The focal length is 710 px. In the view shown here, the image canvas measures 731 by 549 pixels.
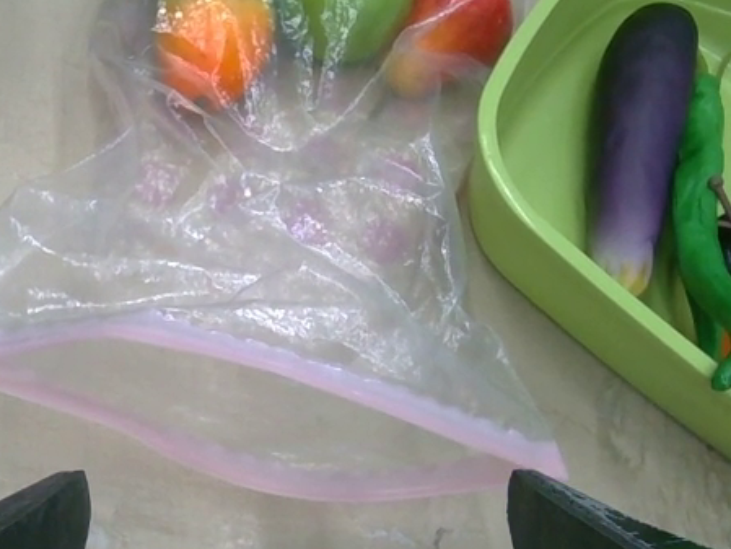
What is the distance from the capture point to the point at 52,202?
26.3 centimetres

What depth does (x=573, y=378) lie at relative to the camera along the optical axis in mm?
369

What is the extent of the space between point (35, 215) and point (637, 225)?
286mm

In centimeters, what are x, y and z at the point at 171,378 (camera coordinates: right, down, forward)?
(-8.9, 4.7, 31.4)

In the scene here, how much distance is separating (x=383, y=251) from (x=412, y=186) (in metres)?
0.029

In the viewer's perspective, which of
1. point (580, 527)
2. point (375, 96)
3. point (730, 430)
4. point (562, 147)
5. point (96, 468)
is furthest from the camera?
point (562, 147)

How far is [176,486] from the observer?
11.87 inches

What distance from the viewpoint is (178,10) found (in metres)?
0.334

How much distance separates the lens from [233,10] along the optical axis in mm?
337

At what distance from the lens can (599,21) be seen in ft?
1.484

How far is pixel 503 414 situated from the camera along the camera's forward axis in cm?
26.3

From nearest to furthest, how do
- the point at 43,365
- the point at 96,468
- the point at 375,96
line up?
the point at 43,365 → the point at 96,468 → the point at 375,96

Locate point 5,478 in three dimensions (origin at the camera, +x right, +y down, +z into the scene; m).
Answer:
(-0.154, 0.087, 0.285)

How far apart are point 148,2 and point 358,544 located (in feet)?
0.930

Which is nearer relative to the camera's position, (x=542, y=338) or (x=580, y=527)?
(x=580, y=527)

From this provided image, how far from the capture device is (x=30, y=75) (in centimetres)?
36.3

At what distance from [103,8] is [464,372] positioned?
28.4 centimetres

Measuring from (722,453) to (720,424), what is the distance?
4.6 cm

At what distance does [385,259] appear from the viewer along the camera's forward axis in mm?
279

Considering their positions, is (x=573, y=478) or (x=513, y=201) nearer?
(x=513, y=201)

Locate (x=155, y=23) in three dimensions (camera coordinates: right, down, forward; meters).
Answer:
(-0.103, -0.123, 0.344)

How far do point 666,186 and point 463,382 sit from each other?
191mm

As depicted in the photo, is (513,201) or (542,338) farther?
(542,338)
